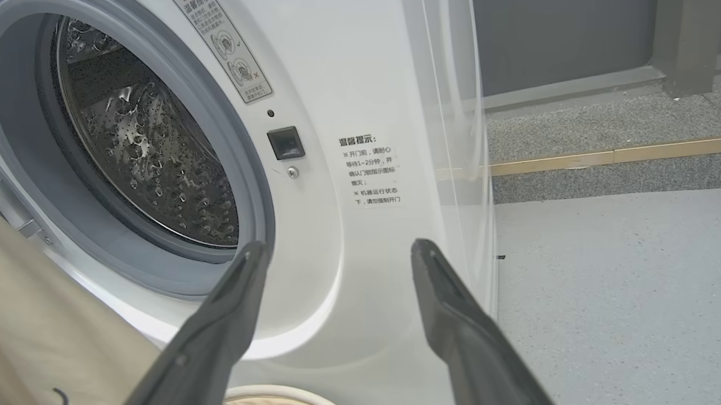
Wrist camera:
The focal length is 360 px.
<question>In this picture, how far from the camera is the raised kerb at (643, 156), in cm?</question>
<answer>79.9 cm</answer>
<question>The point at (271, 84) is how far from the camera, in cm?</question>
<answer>22.6 cm</answer>
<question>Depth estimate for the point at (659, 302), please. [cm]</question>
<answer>61.1 cm</answer>
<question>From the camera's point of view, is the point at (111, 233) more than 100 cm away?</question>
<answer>no</answer>
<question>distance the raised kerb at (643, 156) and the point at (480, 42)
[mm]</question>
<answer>512 mm</answer>
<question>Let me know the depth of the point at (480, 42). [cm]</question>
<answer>104.6 cm</answer>
